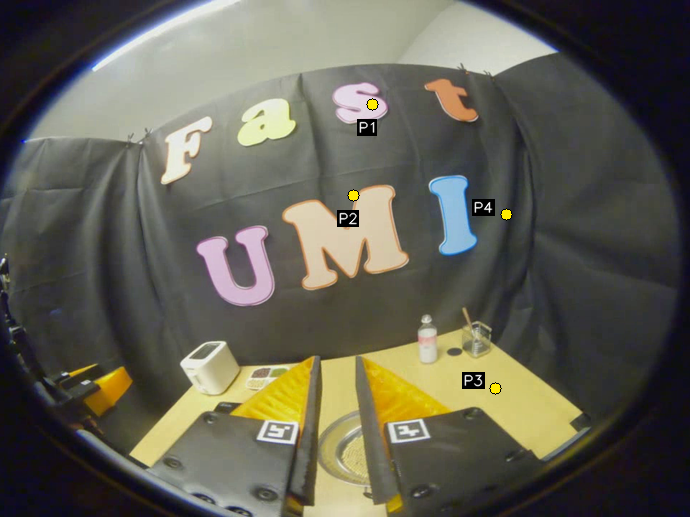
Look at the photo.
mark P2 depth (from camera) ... 27.8 inches
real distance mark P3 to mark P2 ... 30.8 inches
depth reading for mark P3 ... 16.8 inches
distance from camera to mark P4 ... 27.9 inches
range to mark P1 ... 26.2 inches
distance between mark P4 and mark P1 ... 26.8 inches
